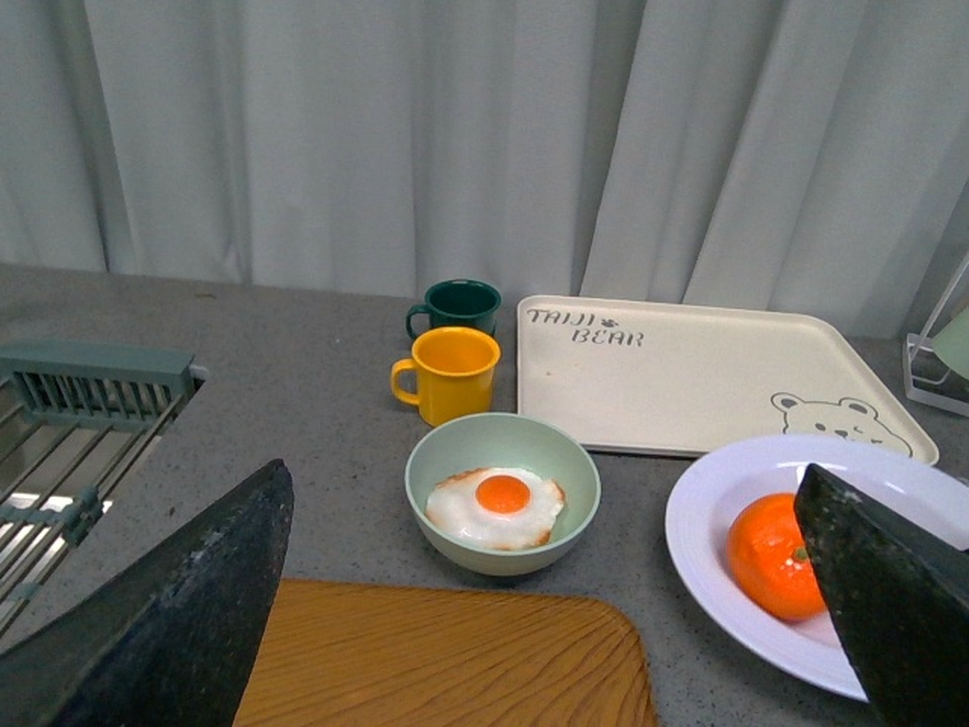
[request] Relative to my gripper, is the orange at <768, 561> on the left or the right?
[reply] Right
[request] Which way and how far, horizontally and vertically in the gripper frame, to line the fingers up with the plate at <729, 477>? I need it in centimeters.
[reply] Right: 17.9 cm; down: 23.5 cm
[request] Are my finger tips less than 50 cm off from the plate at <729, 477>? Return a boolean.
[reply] True
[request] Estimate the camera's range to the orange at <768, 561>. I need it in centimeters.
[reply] 38.0 cm
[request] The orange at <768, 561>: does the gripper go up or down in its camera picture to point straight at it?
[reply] Down
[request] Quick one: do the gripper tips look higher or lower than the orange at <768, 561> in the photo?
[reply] Higher
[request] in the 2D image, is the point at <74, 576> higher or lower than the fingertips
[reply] Lower
